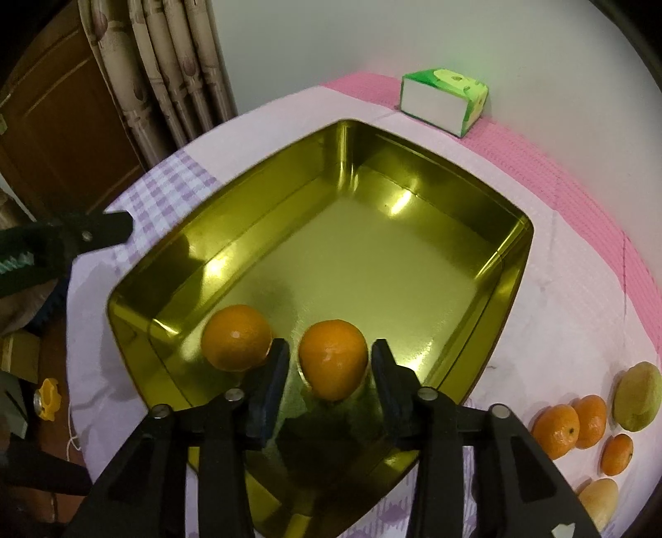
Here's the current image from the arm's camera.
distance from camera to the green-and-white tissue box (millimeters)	234
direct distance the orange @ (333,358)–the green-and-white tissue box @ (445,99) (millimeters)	321
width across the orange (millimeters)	32
